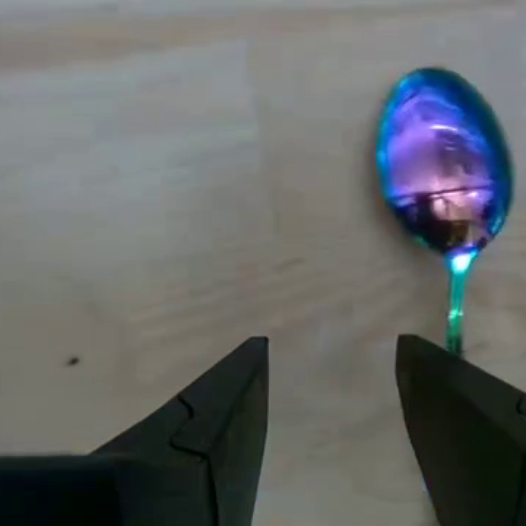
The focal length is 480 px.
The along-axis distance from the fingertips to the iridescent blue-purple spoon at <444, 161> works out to 0.007 meters.
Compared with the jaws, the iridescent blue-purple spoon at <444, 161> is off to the right.
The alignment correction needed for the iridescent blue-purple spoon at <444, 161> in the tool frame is 0.024 meters right and 0.042 meters up.
